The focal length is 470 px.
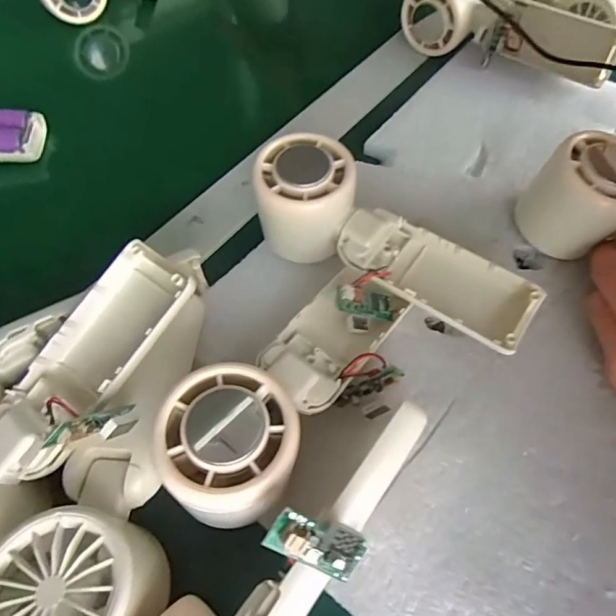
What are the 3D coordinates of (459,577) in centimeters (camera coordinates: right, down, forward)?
(6.6, 11.6, 20.3)

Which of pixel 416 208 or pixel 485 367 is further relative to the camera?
pixel 416 208

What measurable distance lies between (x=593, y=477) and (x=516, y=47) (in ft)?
1.06

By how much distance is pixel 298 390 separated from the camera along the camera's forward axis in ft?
0.71

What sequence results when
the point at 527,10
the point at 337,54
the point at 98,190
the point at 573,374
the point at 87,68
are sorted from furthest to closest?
the point at 98,190 → the point at 337,54 → the point at 87,68 → the point at 527,10 → the point at 573,374

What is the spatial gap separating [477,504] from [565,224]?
0.521 feet

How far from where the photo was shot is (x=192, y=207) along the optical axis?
1.036ft

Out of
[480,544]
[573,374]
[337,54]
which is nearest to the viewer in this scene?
[480,544]

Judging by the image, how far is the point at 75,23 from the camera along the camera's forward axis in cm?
42.2

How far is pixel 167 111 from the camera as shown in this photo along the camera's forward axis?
23.38 inches

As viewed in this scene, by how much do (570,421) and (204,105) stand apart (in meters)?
0.55

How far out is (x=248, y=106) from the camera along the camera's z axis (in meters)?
0.59

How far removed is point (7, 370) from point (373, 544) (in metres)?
0.19

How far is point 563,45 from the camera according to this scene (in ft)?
1.12

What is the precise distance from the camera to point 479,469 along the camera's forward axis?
22.3 centimetres

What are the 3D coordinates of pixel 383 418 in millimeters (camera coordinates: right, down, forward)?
(38, 55, 235)

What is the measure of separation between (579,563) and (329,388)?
134 millimetres

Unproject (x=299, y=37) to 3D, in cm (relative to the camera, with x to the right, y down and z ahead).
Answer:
(-1.0, -31.3, 53.2)

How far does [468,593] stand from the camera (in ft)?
0.66

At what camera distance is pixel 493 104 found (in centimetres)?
34.6

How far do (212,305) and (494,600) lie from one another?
19.8 cm

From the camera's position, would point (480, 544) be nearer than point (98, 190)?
Yes

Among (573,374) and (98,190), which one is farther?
(98,190)
